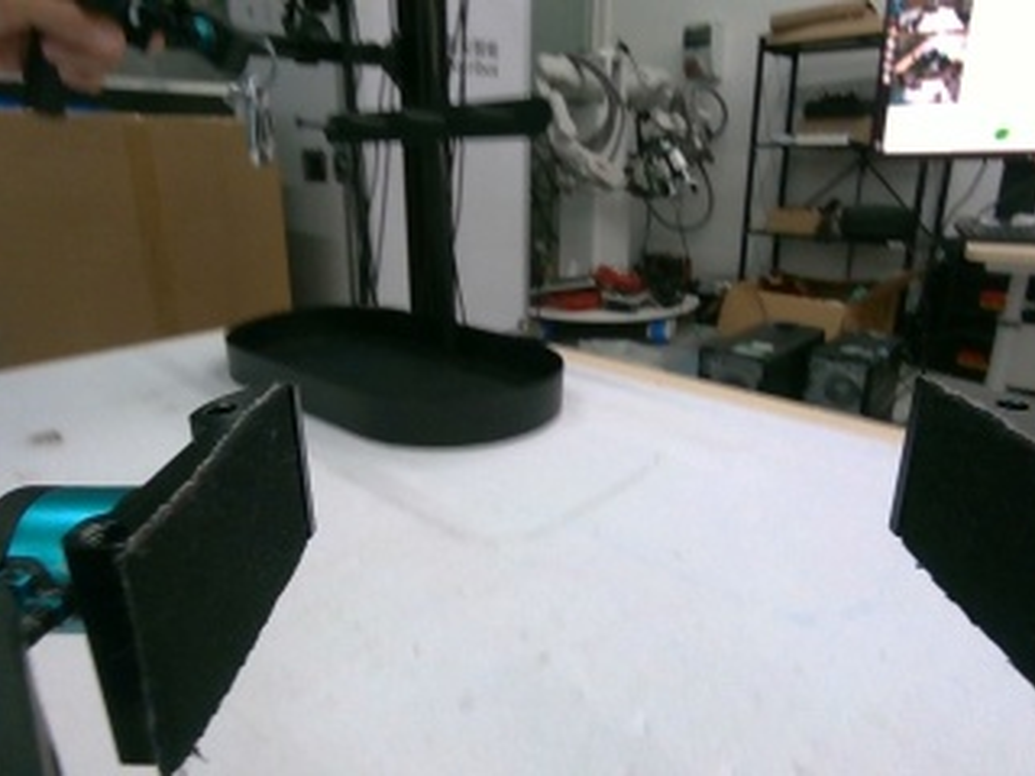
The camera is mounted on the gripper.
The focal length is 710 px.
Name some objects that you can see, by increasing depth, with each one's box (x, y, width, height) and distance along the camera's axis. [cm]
- black tray: [226, 307, 337, 139], 53.7 cm
- cardboard box: [718, 272, 197, 68], 239.8 cm
- cardboard box: [796, 116, 77, 30], 276.5 cm
- cardboard box: [767, 207, 55, 29], 293.7 cm

